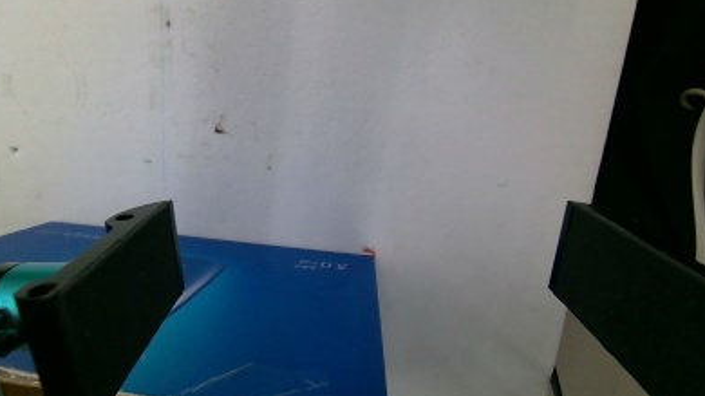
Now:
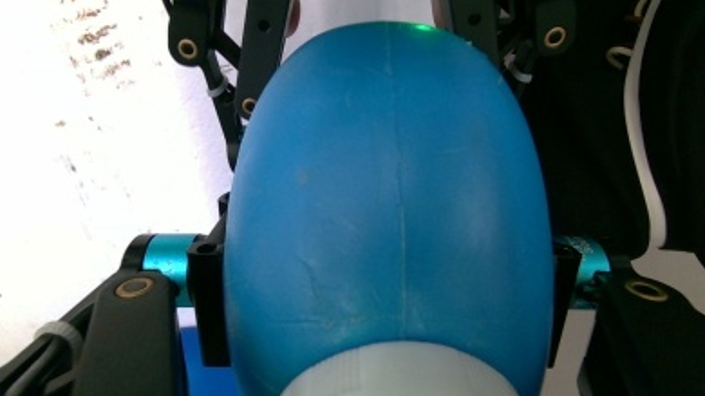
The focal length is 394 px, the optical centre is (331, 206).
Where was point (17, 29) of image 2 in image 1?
out of view
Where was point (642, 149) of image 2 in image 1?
[700, 189]
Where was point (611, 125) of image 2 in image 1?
[676, 160]
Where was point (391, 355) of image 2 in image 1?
out of view
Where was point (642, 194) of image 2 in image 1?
[691, 234]
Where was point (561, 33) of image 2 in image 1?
moved
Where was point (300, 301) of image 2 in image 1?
out of view
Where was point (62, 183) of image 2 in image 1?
[148, 37]
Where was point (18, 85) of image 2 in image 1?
out of view
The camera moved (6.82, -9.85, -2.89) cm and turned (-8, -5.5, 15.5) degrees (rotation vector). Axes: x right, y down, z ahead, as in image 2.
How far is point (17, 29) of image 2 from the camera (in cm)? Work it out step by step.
Match in image 1: out of view, so can't triangulate
Depth by eye ≈ 24.8 cm
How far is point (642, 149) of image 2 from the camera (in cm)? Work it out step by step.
Match in image 1: (700, 189)
Lens distortion: small
With the camera's turn undone = (700, 189) rotated by (8, 5.5, -15.5) degrees = (765, 10)
Parallax in y = 10 − 149 = -139 px
Pixels from centre = 10 − 206 = -196 px
Depth = (focal length × move down − pixels from centre × move ahead) ÷ parallax = (394 × (-9.85) − (-196) × (-2.89)) ÷ (-139) = (-3880.9 − 566.44) ÷ (-139) = -4447.34 ÷ (-139) = 32.0 cm
